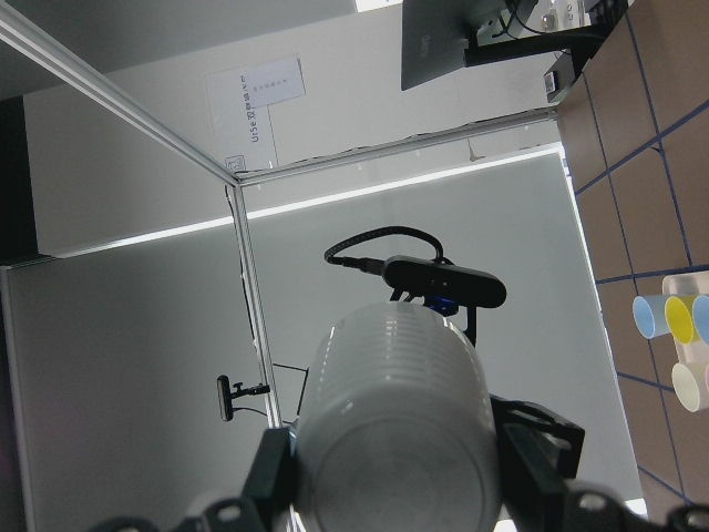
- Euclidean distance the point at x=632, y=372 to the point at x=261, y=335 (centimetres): 94.9
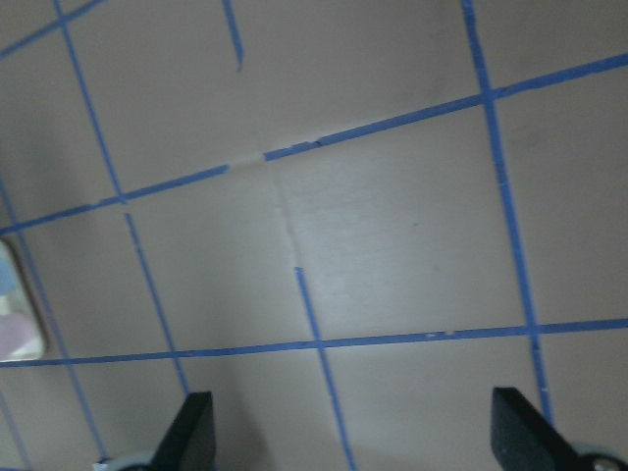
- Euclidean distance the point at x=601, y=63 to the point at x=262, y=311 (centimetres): 45.9
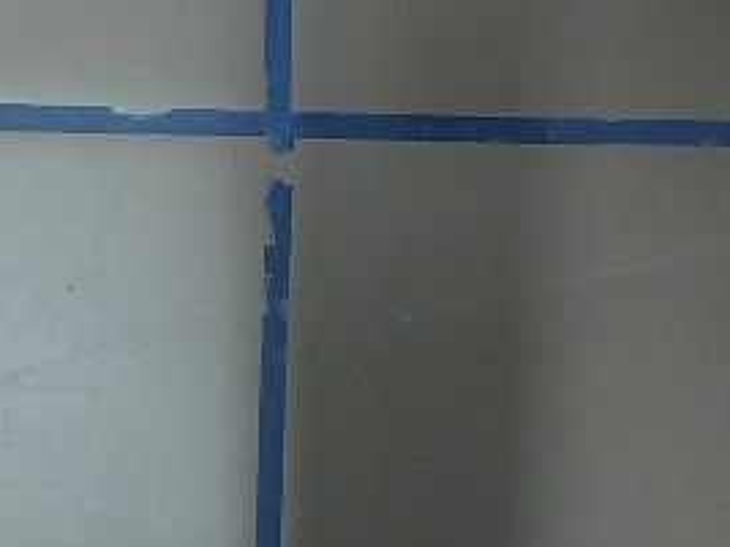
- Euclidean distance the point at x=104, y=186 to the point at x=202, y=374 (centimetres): 8.3
